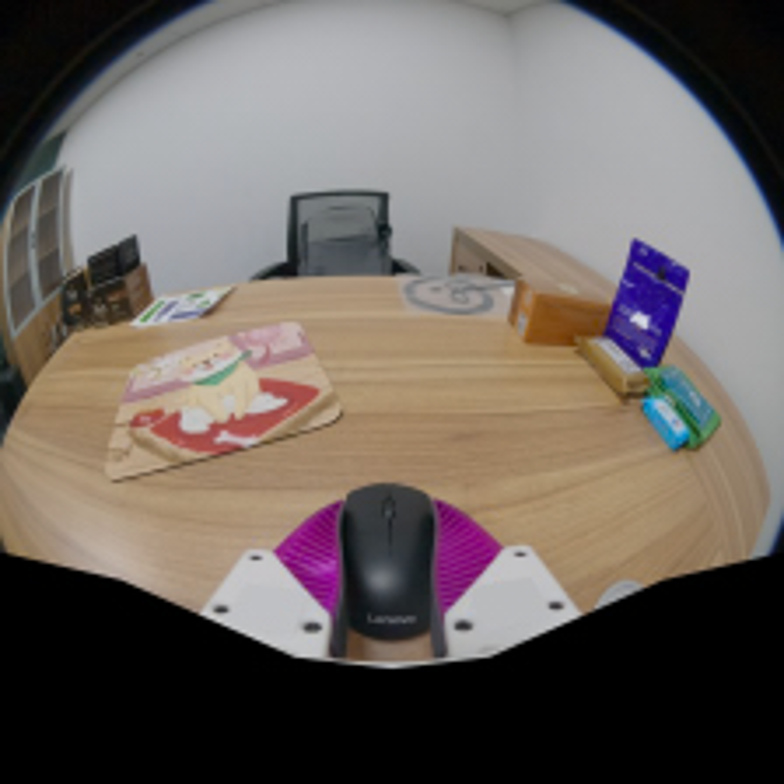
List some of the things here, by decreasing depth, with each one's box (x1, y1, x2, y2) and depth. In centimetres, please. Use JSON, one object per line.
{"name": "black mesh office chair", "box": [252, 189, 420, 280], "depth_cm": 104.1}
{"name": "wooden desk organizer", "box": [508, 280, 612, 346], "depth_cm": 37.4}
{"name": "cartoon dog mouse pad", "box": [105, 322, 340, 480], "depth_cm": 27.9}

